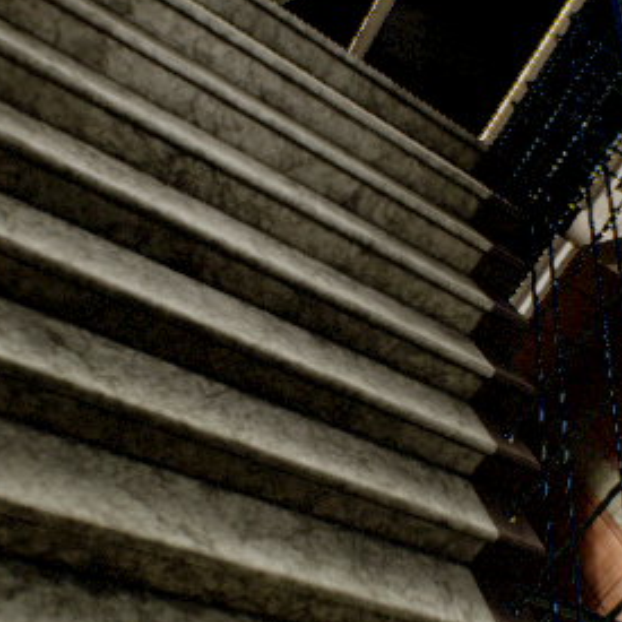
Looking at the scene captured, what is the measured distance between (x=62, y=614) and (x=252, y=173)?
1580 mm

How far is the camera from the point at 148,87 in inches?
109

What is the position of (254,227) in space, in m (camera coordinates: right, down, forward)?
(-0.20, -0.30, 2.74)

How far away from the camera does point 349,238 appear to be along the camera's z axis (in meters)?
2.80

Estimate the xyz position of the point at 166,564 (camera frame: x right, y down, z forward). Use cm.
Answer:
(-37, 66, 187)

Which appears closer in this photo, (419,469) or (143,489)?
(143,489)

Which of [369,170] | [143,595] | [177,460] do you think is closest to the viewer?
[143,595]

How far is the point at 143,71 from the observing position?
108 inches

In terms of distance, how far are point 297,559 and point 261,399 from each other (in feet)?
1.83

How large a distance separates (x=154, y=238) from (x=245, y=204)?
0.43m

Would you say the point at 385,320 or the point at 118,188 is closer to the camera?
the point at 118,188

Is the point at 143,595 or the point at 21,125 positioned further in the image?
the point at 21,125

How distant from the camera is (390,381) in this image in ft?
8.60

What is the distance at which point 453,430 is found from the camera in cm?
254

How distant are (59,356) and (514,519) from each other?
1.65 meters

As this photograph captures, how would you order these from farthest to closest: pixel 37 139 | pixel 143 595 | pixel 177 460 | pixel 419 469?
1. pixel 419 469
2. pixel 37 139
3. pixel 177 460
4. pixel 143 595

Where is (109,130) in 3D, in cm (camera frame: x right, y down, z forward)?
(-66, -59, 253)

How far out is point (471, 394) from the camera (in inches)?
113

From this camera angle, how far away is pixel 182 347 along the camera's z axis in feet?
7.42

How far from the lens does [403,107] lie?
11.6 ft

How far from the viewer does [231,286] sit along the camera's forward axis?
251 centimetres

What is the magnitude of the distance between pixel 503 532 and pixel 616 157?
516 centimetres

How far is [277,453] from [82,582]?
2.03 feet
